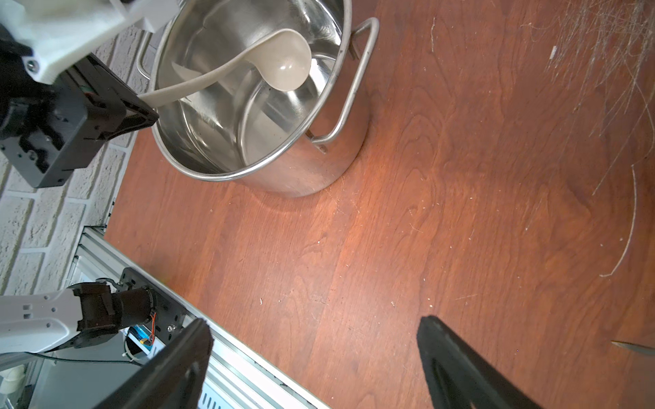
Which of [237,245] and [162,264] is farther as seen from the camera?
[162,264]

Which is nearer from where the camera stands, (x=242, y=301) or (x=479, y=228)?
(x=479, y=228)

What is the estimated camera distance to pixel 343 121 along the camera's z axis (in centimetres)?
18.0

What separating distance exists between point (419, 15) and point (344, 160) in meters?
0.243

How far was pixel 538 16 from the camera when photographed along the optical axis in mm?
292

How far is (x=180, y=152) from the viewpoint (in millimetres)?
285

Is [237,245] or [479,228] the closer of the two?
[479,228]

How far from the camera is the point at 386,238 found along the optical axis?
0.322 metres

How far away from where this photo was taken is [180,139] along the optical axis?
31.0 cm

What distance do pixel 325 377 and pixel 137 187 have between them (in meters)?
0.537

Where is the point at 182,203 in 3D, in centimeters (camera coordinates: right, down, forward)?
(-27.5, 0.5, 47.1)

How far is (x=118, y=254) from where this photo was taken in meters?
0.520

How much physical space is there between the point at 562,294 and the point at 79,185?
967 millimetres

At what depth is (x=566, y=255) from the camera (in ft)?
0.830

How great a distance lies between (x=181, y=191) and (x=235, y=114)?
0.190m

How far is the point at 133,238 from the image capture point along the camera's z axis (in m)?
0.508

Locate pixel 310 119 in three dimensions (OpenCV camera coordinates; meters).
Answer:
(-0.006, -0.066, 0.201)
